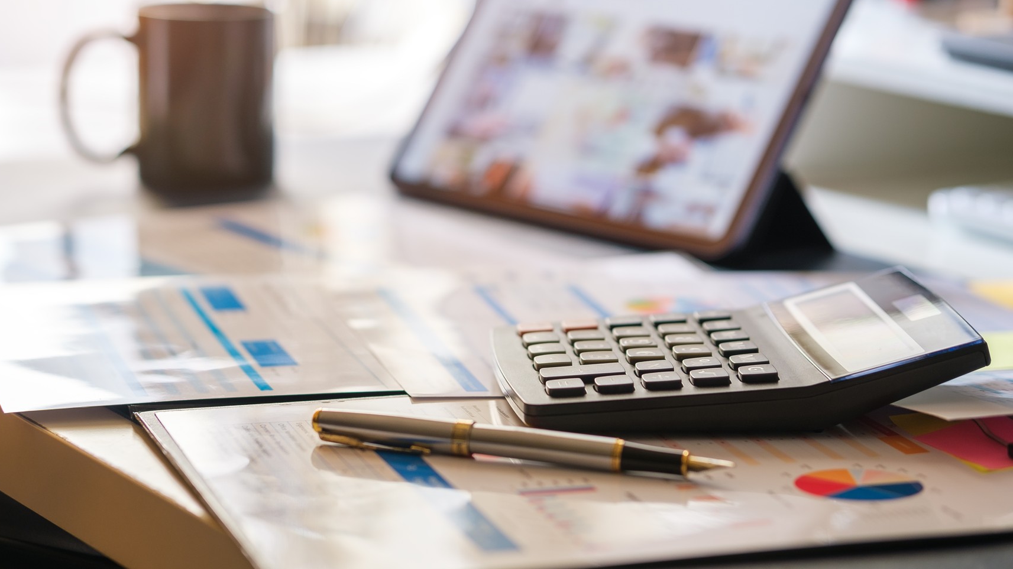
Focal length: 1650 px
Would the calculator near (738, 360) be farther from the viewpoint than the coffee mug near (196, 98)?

No.

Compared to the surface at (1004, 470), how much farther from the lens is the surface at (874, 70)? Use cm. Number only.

32.9

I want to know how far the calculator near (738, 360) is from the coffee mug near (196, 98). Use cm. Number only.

33.4

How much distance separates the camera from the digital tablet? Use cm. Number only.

78.1

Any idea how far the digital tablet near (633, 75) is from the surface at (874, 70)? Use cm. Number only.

15.7

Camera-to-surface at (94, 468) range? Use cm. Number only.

52.3

